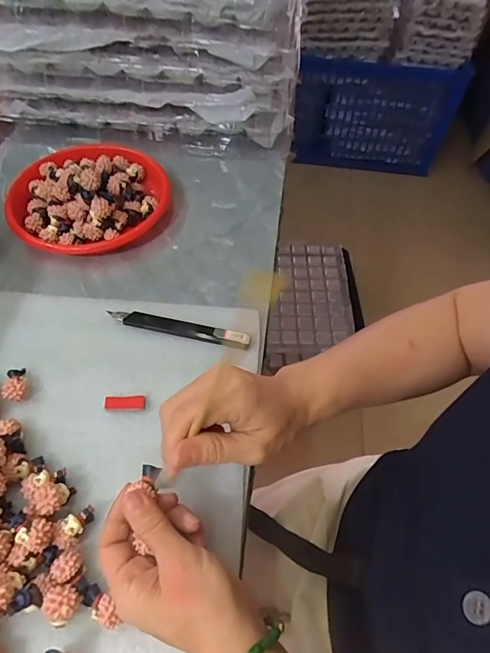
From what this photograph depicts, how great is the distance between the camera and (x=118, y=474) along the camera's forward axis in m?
0.331

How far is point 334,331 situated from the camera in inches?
47.42

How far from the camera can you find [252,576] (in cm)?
55.0

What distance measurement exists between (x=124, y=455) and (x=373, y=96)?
5.835ft

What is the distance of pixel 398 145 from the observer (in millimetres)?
1812

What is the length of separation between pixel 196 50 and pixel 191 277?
25.9 cm

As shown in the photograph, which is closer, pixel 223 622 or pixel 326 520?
pixel 223 622

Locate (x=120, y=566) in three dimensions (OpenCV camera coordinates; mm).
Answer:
(-77, 148, 258)

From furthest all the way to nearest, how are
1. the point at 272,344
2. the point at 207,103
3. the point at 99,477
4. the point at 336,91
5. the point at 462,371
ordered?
the point at 336,91
the point at 272,344
the point at 207,103
the point at 462,371
the point at 99,477

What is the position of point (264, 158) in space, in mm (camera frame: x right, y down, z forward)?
(26, -230, 570)

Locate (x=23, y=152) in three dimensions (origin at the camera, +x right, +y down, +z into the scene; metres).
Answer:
(-0.303, -0.238, 0.573)

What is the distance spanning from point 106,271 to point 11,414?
172mm

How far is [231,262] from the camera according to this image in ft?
1.521

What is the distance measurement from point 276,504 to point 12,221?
443 millimetres

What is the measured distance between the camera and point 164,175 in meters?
0.511

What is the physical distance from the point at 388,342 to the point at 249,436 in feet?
0.503

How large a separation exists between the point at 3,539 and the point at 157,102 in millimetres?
482

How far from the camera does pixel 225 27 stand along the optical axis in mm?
442

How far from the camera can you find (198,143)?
568 mm

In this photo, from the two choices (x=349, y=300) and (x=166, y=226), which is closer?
(x=166, y=226)

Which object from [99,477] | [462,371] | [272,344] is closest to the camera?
[99,477]

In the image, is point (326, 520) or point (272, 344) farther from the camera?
point (272, 344)

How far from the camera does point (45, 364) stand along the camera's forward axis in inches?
15.11
